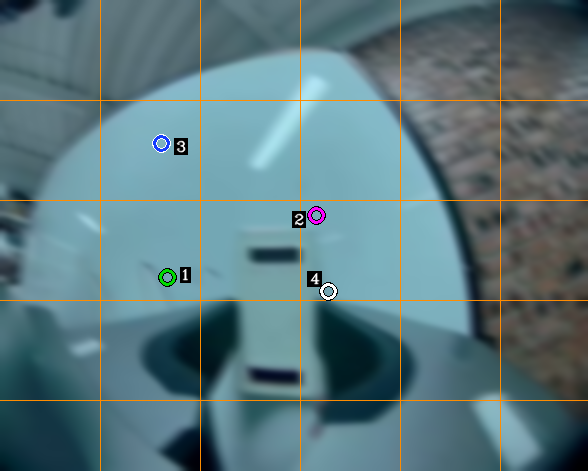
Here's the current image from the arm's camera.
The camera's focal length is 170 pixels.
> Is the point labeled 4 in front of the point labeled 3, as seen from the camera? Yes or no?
Yes
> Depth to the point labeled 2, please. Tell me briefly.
Around 14.8 cm.
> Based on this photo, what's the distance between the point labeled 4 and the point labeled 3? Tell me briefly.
roughly 28.9 cm
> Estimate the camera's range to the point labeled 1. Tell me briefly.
It's 13.2 cm away.
